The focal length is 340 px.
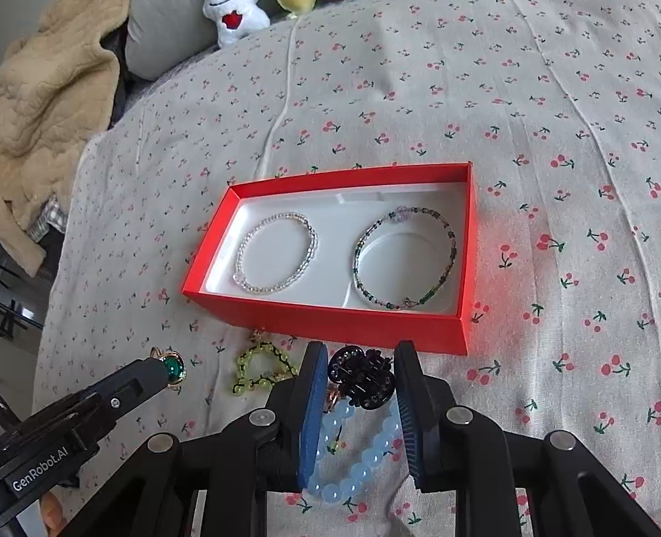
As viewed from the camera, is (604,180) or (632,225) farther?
(604,180)

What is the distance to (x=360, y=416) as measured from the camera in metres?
0.189

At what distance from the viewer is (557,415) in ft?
0.453

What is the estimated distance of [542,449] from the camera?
6.1cm

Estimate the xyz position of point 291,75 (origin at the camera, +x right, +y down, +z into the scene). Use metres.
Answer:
(-0.054, -0.243, 0.383)

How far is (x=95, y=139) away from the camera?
65.1 cm

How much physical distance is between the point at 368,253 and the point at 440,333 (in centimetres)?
6.7

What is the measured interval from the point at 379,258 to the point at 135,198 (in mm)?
408

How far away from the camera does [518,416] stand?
148 mm

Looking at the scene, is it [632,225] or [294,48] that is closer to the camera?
[632,225]

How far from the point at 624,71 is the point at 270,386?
440mm

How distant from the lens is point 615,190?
0.174 meters

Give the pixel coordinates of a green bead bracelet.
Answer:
(405, 259)

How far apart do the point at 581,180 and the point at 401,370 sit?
0.672ft

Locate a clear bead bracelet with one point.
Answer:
[276,254]

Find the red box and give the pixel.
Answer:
(337, 320)

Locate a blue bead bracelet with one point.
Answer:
[356, 451]

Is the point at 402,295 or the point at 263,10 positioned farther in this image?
the point at 263,10

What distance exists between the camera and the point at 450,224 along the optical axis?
0.177 metres

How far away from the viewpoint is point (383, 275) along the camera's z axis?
0.615ft

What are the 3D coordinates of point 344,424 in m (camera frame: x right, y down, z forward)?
(0.007, 0.093, 0.191)

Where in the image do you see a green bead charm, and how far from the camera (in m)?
(262, 366), 0.234 m
